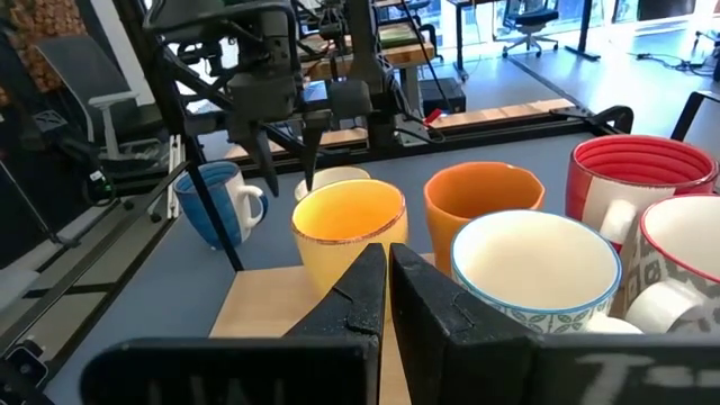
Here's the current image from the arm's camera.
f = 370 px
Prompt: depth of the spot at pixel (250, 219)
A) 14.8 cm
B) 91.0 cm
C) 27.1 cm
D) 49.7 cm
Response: D

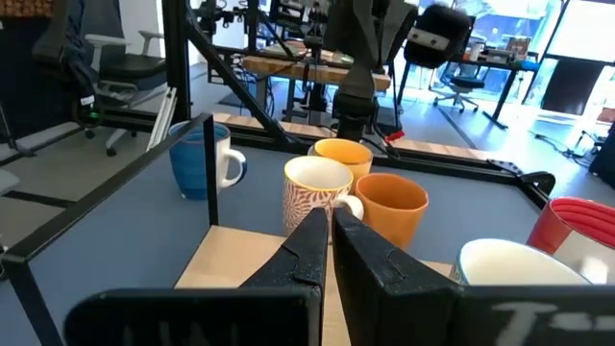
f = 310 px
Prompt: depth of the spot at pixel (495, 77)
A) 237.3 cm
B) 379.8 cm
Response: B

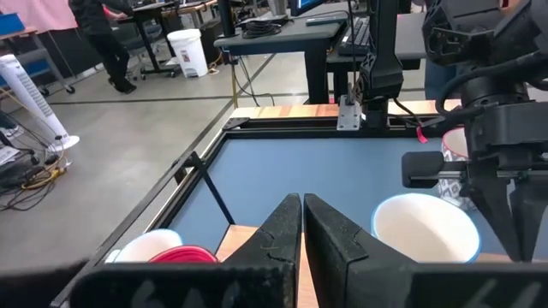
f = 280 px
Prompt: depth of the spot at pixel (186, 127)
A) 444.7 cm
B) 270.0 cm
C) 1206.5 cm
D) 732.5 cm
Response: B

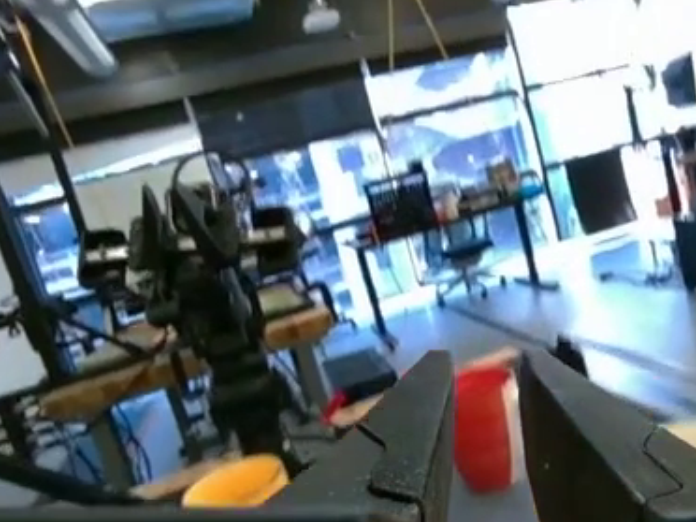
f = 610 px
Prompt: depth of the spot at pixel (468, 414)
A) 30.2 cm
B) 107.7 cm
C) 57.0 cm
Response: C

